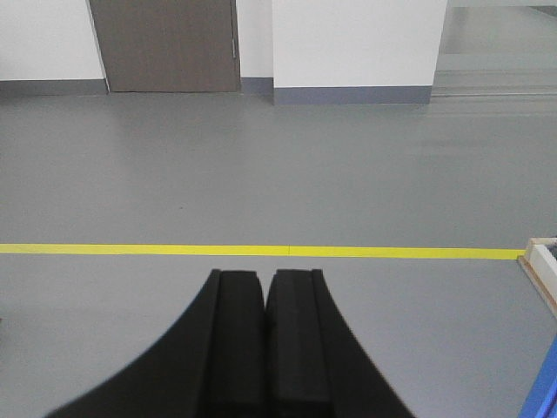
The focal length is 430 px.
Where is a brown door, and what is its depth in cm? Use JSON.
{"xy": [166, 43], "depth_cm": 279.4}
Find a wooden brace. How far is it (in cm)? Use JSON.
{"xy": [541, 271], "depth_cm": 130.3}
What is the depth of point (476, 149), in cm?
207.6
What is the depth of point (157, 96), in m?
2.910
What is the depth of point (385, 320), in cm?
121.8
